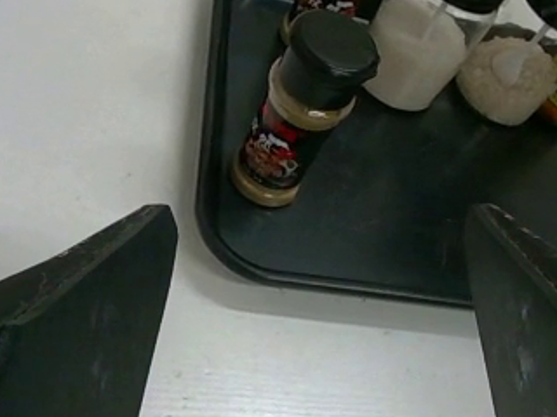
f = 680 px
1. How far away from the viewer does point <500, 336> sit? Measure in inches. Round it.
Point <500, 336> sits about 5 in away.
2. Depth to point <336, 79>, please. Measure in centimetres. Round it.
Maybe 28 cm.
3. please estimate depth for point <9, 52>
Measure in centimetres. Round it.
About 36 cm from the camera.
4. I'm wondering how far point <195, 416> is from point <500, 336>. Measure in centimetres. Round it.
About 20 cm, straight-line.
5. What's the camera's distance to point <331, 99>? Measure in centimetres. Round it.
Maybe 29 cm.
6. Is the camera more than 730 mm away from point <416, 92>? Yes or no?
no
